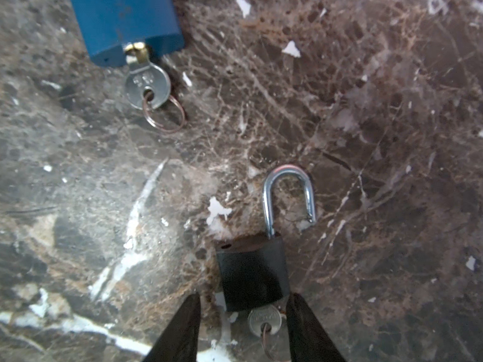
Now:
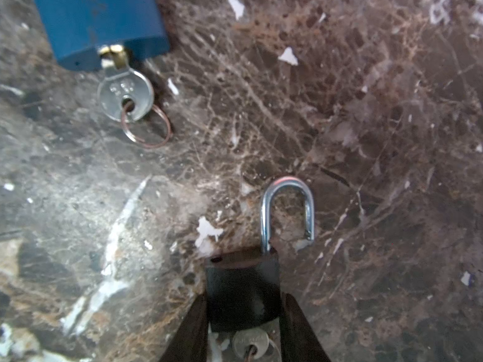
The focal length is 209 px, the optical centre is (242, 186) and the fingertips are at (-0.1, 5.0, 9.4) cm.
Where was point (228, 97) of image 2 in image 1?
[236, 88]
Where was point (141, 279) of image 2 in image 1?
[158, 253]
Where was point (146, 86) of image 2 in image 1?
[164, 78]
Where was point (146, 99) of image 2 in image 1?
[164, 89]
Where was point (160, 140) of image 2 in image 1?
[176, 126]
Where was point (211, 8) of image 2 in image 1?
[221, 8]
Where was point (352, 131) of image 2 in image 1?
[352, 118]
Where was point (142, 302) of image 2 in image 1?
[158, 274]
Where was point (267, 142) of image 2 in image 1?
[272, 129]
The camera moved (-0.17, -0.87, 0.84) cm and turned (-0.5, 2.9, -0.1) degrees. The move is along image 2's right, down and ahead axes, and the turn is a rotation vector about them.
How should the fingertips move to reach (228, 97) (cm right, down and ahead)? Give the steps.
In image 1: (236, 88)
Lens distortion: small, but non-square pixels can throw off triangulation
Estimated depth ≈ 8.9 cm
Right of the camera ≈ -0.6 cm
Down from the camera ≈ -3.5 cm
Offset = (right, down, depth) - fingertips = (-0.6, -3.5, 8.9) - (-0.1, 5.0, 9.4) = (-0.5, -8.5, -0.5) cm
If I closed now, would that point be between the fingertips? no
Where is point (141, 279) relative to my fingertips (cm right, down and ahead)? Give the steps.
In image 1: (158, 253)
Lens distortion: small
Without the rotation = (158, 253) rotated by (0.5, -2.9, 0.1) degrees = (146, 252)
Disparity in y = 252 - 279 = -27 px
Pixels from centre = 252 - 186 = 66 px
Depth = (focal length · move down - pixels from centre · move ahead) / disparity = (209 · (-0.87) - 66 · 0.84) / (-27) = (-181.83 - 55.44) / (-27) = -237.27 / (-27) = 8.8 cm
Right of the camera ≈ -4.2 cm
Down from the camera ≈ 3.7 cm
Offset = (right, down, depth) - fingertips = (-4.2, 3.7, 8.8) - (-0.1, 5.0, 9.4) = (-4.1, -1.3, -0.6) cm
If I closed now, would that point be between the fingertips? maybe
